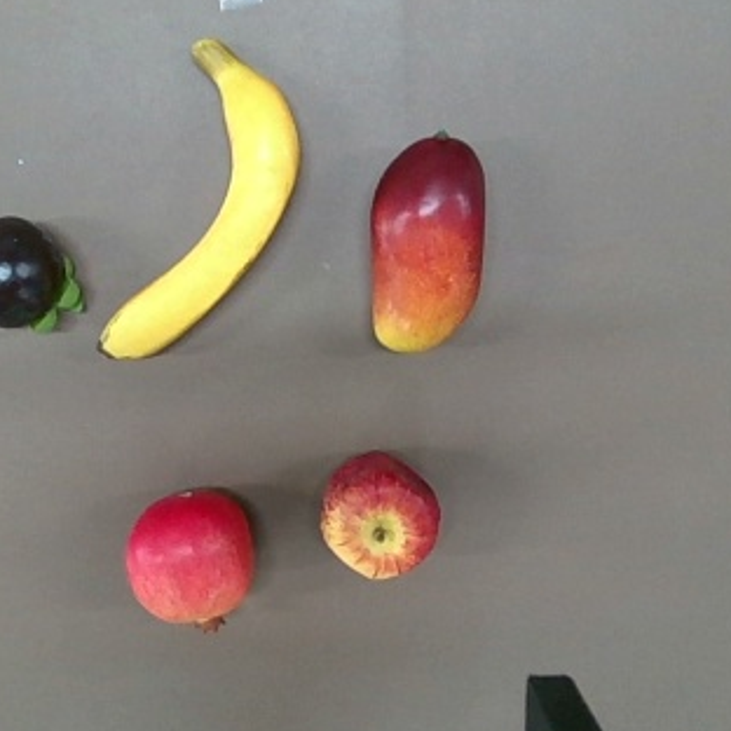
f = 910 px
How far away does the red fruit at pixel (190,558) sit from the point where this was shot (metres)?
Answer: Looks like 0.522 m.
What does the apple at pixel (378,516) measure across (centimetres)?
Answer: It measures about 7.3 cm.
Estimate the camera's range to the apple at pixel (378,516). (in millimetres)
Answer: Depth: 517 mm.
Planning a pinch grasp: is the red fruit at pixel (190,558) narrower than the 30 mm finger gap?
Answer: Nope
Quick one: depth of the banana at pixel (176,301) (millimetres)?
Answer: I'd say 513 mm.
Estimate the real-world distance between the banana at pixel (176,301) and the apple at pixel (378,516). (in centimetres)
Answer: Looks like 16.7 cm.
